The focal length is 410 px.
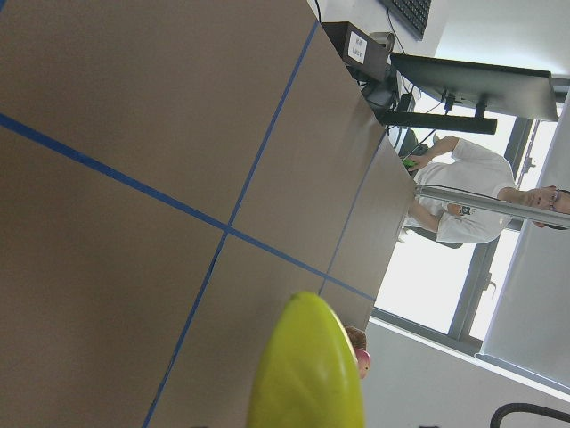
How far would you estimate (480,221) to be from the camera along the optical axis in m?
1.908

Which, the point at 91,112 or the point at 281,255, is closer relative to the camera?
the point at 91,112

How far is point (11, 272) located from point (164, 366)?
28.7cm

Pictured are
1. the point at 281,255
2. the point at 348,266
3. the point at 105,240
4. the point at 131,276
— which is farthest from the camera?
the point at 348,266

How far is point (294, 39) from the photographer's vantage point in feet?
2.250

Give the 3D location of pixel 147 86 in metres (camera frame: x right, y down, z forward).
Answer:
(-0.163, -0.154, 0.490)

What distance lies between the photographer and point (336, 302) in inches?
42.59

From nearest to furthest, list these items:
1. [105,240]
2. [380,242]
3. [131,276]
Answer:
[105,240]
[131,276]
[380,242]

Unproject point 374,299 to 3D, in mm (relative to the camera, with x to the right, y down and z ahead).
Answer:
(282, 263, 1304)

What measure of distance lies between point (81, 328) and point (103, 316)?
0.029m

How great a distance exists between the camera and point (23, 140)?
0.398 meters

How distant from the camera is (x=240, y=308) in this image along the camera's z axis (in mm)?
747

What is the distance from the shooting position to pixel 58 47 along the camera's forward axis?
1.321 ft

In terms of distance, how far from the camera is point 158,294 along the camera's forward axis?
22.91 inches

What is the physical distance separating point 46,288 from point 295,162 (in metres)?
0.464

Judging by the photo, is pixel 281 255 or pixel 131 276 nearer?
pixel 131 276

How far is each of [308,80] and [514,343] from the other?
88.08 inches

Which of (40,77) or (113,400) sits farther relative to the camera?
(113,400)

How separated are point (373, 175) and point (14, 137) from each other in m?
0.837

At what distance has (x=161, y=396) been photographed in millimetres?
638

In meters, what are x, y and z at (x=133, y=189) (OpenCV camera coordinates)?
(-0.187, -0.032, 0.509)

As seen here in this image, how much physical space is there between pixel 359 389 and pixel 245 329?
2.228 ft

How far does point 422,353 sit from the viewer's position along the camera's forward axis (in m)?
2.270
